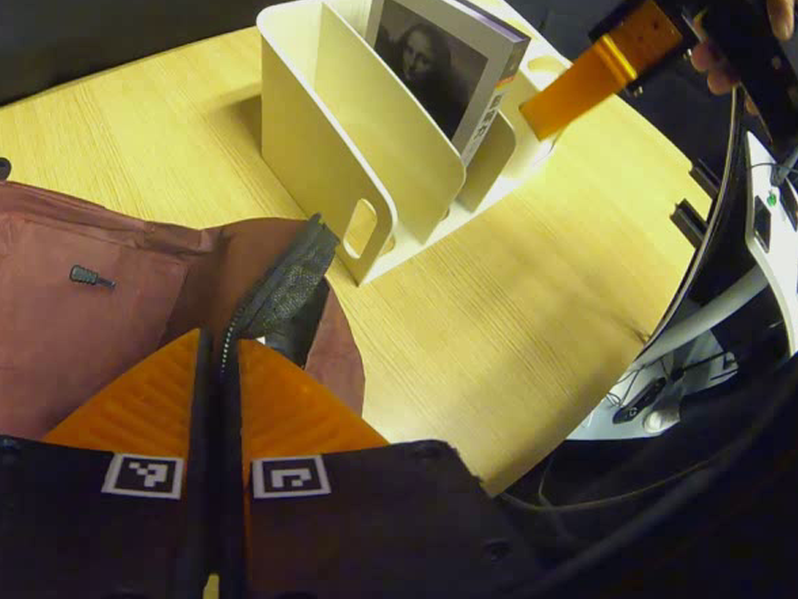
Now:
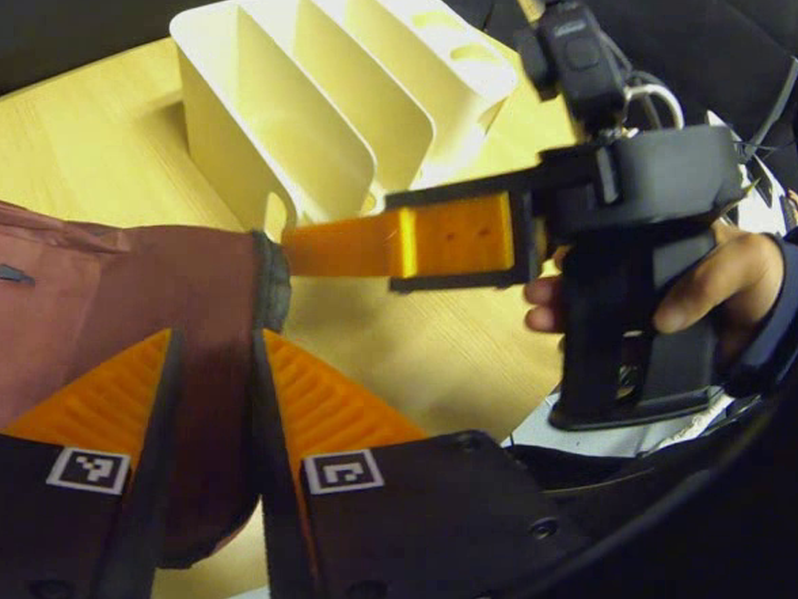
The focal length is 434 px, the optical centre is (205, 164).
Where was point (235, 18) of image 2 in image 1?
[319, 14]
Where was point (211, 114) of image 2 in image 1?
[293, 111]
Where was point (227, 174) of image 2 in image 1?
[304, 175]
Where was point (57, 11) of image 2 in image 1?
[125, 0]
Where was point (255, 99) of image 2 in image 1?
[333, 101]
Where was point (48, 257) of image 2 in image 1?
[126, 259]
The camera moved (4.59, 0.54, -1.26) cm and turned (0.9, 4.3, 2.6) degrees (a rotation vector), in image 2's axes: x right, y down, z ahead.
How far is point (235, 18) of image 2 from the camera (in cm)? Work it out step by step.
In image 1: (319, 14)
Lens distortion: too large to triangulate
Estimated depth ≈ 44.0 cm
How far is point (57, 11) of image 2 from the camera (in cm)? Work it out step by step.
In image 1: (125, 0)
Lens distortion: too large to triangulate
Estimated depth ≈ 53.3 cm
